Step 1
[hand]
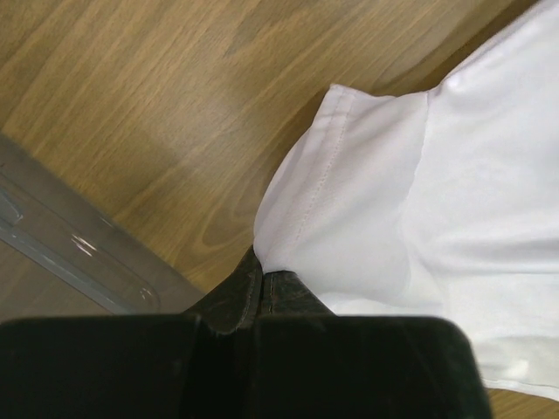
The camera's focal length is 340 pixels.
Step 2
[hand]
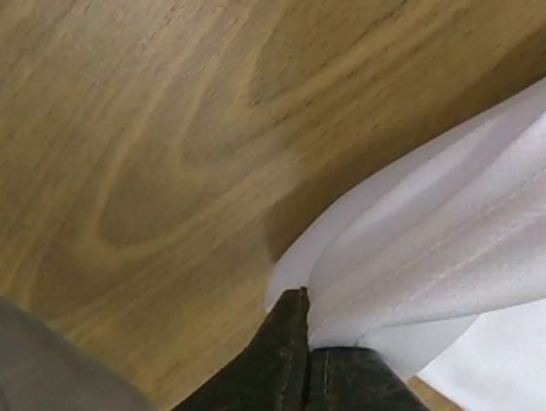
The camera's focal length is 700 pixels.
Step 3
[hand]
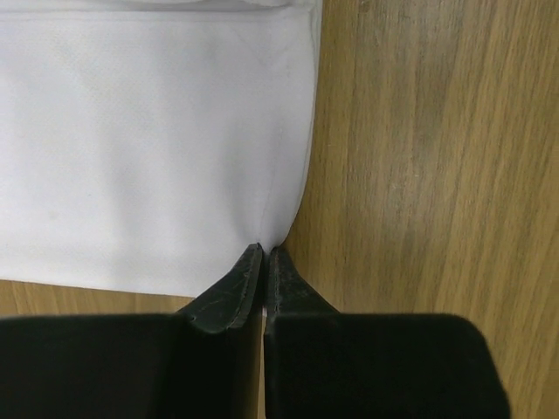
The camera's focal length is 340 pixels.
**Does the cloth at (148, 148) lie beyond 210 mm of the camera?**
No

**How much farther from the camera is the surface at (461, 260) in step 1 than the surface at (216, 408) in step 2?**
173 mm

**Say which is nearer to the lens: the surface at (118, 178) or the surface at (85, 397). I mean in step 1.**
The surface at (85, 397)

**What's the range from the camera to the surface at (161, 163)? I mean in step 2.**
179 mm

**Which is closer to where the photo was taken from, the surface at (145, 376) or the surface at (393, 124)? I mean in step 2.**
The surface at (393, 124)

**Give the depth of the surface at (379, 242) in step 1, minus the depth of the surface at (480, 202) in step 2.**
95 mm

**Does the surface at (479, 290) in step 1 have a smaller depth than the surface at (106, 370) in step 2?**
No

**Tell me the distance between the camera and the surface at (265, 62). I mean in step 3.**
128 mm

